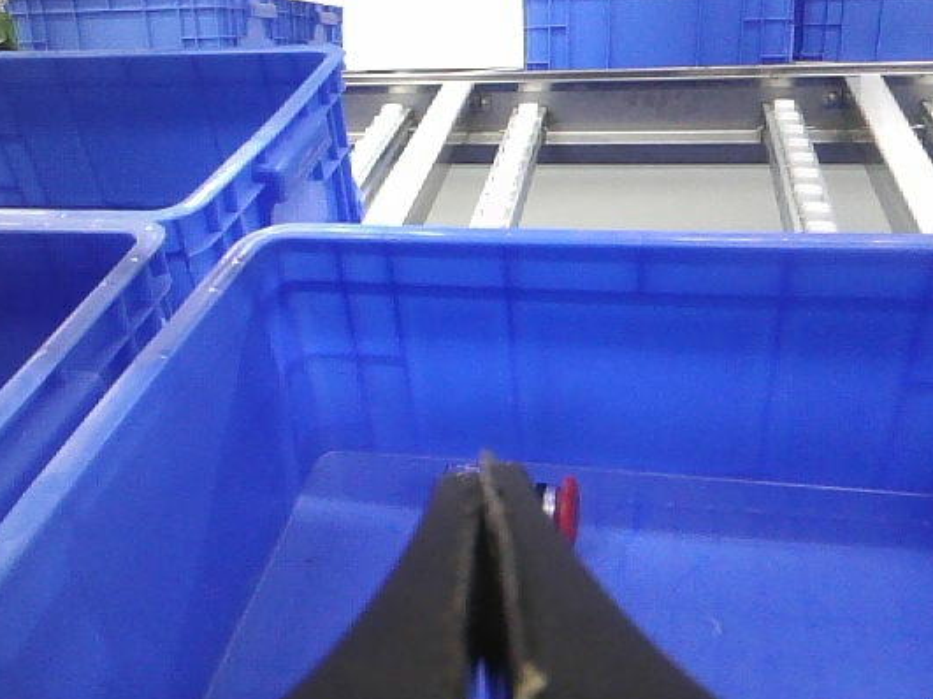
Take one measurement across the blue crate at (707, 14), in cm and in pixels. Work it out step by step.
Real span ≈ 41.6 cm
Edge pixels: (526, 24), (792, 12)
Span in the image = sqrt((792 - 526)^2 + (24 - 12)^2) = 266 px
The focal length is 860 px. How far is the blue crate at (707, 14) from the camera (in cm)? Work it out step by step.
Depth = focal length * real span / span in the image = 860 * 41.6 / 266 = 134.5 cm
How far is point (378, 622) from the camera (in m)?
0.08
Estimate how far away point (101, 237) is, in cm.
49.2
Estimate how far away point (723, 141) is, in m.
1.05
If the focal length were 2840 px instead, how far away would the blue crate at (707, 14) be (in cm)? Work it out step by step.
Depth = focal length * real span / span in the image = 2840 * 41.6 / 266 = 444.2 cm
